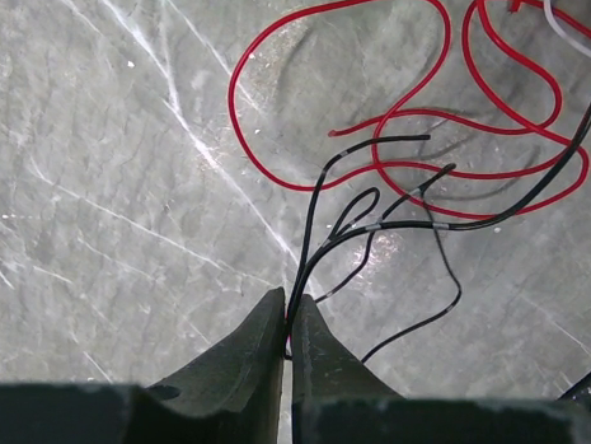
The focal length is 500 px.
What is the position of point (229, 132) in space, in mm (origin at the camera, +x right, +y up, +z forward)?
(-27, 37, 209)

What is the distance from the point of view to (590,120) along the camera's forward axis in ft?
0.59

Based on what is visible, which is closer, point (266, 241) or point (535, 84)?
point (535, 84)

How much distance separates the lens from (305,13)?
0.19 m

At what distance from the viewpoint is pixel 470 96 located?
18.9cm

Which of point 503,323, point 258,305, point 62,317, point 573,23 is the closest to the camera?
point 258,305

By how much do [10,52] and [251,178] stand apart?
0.370ft

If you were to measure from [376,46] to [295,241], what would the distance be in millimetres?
87

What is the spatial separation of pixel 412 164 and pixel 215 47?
3.56 inches

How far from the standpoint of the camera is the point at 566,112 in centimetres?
18.5

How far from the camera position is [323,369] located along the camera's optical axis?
86mm

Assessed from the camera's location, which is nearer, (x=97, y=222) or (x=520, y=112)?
(x=520, y=112)

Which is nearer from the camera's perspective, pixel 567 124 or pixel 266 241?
pixel 567 124

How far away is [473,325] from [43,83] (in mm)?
215

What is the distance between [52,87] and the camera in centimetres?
21.5

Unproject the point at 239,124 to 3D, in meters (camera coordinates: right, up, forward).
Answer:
(-0.023, 0.040, 0.207)

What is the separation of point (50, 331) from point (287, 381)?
0.23 m

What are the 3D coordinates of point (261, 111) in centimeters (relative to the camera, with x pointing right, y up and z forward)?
(-1.4, 4.5, 20.4)

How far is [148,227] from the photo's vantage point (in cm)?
23.1

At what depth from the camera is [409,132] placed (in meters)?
0.20

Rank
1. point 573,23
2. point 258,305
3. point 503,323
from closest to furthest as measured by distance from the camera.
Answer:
point 258,305 → point 573,23 → point 503,323

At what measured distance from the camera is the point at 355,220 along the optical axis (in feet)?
0.70

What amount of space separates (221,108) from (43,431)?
0.18 metres
